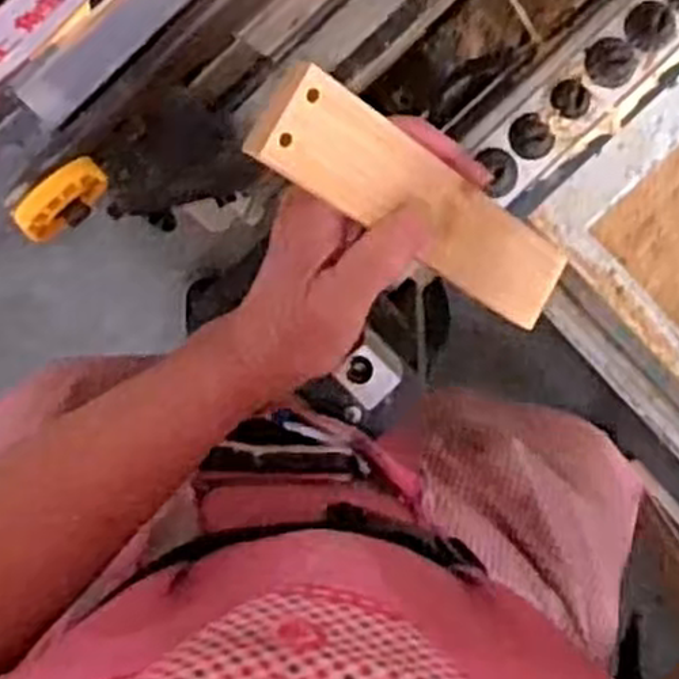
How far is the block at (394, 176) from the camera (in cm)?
44.0
